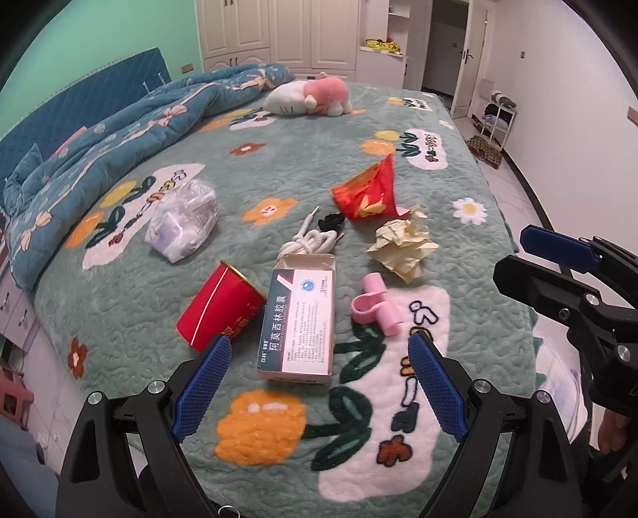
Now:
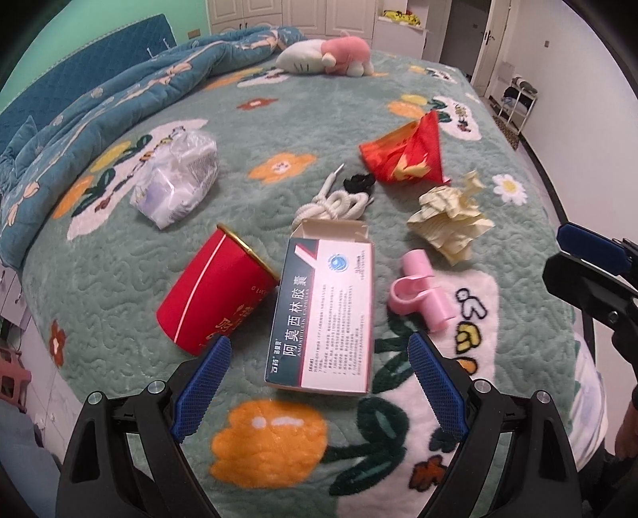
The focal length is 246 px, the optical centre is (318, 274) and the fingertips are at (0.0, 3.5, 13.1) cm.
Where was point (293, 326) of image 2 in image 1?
[276, 330]
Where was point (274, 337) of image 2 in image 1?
[263, 338]
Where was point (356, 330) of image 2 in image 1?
[320, 332]
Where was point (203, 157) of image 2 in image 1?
[205, 204]
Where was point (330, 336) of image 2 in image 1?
[302, 336]
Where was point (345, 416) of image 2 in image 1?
[319, 401]
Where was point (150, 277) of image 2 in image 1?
[165, 301]
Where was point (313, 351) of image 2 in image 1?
[290, 346]
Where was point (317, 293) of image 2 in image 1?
[292, 307]
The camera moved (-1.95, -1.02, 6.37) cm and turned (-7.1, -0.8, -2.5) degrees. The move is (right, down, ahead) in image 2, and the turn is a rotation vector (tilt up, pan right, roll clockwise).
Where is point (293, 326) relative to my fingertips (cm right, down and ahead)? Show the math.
Match in image 1: (276, 330)
Lens distortion: small
Without the rotation = (276, 330) rotated by (7.1, 0.8, 2.5) degrees = (279, 297)
Parallax in y = 297 − 326 = -29 px
Pixels from centre = 297 − 274 = 23 px
Depth = (focal length × move down − pixels from centre × move ahead) / parallax = (246 × (-1.02) − 23 × 6.37) / (-29) = (-250.92 − 146.51) / (-29) = -397.43 / (-29) = 13.7 cm
Right of the camera = (x − centre x) × depth / focal length = (293 − 318) × 13.7 / 246 = -1.4 cm
Down from the camera = (y − centre y) × depth / focal length = (326 − 274) × 13.7 / 246 = 2.9 cm
From the fingertips = (right, down, depth) − fingertips = (-1.4, 2.9, 13.7) − (0.0, 3.5, 13.1) = (-1.4, -0.6, 0.6) cm
Between the fingers? maybe
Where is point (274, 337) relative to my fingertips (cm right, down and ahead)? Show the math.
Match in image 1: (263, 338)
Lens distortion: small
Without the rotation = (263, 338) rotated by (7.1, 0.8, 2.5) degrees = (266, 304)
Parallax in y = 304 − 337 = -33 px
Pixels from centre = 304 − 274 = 30 px
Depth = (focal length × move down − pixels from centre × move ahead) / parallax = (246 × (-1.02) − 30 × 6.37) / (-33) = (-250.92 − 191.1) / (-33) = -442.02 / (-33) = 13.4 cm
Right of the camera ≈ -2.5 cm
Down from the camera ≈ 3.6 cm
From the fingertips = (right, down, depth) − fingertips = (-2.5, 3.6, 13.4) − (0.0, 3.5, 13.1) = (-2.5, 0.1, 0.3) cm
Between the fingers? maybe
